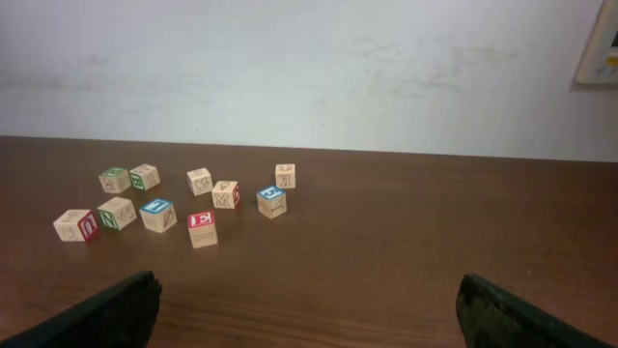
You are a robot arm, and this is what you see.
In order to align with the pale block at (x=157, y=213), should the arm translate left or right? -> left
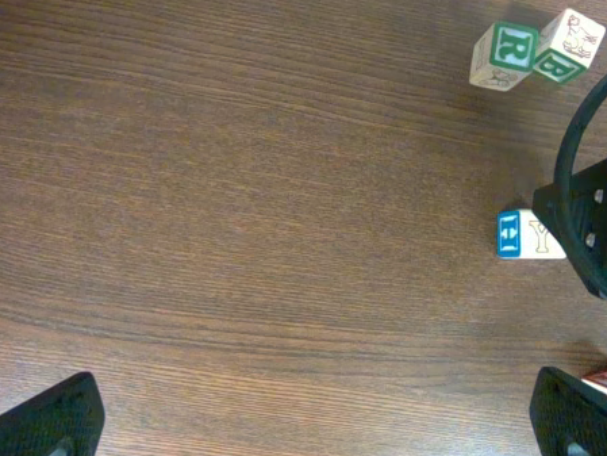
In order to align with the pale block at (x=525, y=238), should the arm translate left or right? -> right
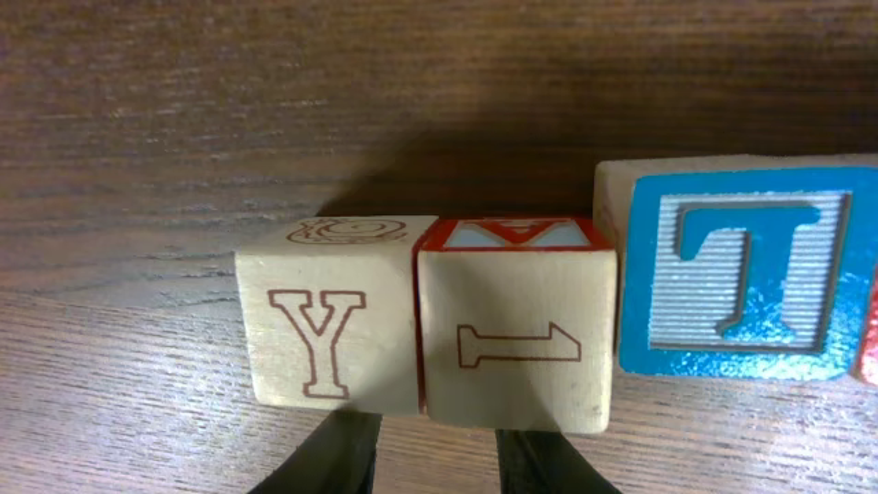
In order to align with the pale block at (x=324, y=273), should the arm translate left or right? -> left
